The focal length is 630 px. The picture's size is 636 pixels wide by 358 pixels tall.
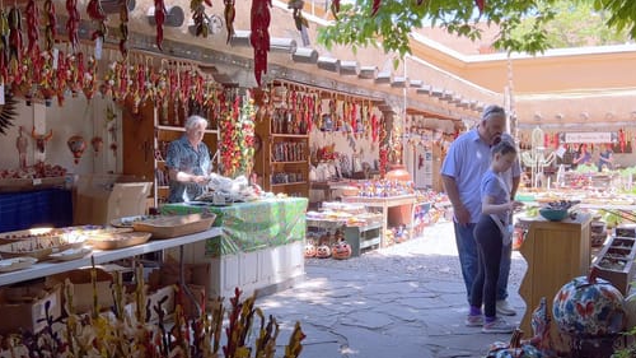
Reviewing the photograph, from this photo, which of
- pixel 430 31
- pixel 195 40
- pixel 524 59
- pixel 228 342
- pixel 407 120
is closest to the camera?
pixel 228 342

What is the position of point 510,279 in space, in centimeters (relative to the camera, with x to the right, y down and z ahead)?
(225, 117, 727)

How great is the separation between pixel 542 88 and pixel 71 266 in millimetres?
20906

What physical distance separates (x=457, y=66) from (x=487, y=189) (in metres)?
19.3

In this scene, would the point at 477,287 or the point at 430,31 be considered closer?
the point at 477,287

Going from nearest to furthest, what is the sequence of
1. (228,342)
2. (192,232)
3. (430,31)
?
1. (228,342)
2. (192,232)
3. (430,31)

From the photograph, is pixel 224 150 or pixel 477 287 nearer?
pixel 477 287

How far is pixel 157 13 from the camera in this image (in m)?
2.54

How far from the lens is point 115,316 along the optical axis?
4.14 ft

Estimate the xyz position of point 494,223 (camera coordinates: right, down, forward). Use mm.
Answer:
(1315, 332, 4647)

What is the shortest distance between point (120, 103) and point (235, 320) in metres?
8.95

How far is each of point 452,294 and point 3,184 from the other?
5.36 metres

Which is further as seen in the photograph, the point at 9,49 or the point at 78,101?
the point at 78,101

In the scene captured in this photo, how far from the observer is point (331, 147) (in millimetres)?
13609

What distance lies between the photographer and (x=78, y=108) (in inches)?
366

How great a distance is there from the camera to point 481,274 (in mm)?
4908

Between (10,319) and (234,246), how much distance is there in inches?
88.9

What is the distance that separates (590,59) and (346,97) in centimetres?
1350

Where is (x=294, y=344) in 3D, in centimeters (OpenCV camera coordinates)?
(-4, 32, 119)

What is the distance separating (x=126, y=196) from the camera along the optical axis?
801 cm

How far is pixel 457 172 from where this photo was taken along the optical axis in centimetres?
515

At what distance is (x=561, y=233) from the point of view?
4171 mm

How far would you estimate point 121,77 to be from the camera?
717 cm
